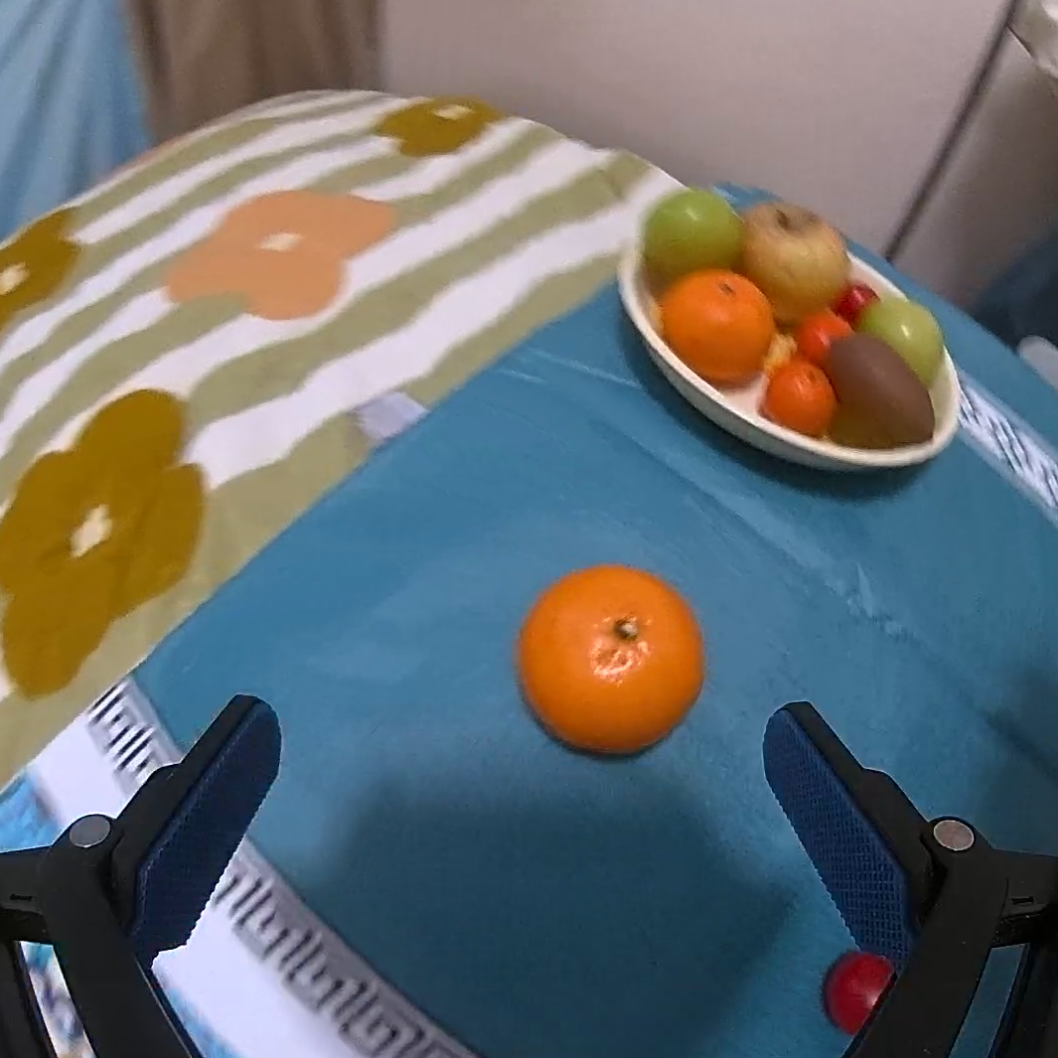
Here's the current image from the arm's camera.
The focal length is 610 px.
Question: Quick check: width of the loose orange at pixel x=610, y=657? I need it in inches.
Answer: 2.3 inches

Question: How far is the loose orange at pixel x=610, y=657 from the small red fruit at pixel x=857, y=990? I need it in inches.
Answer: 6.0 inches

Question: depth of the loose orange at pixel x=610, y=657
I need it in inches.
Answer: 6.8 inches

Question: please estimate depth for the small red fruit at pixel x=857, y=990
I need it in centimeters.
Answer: 14.0 centimeters

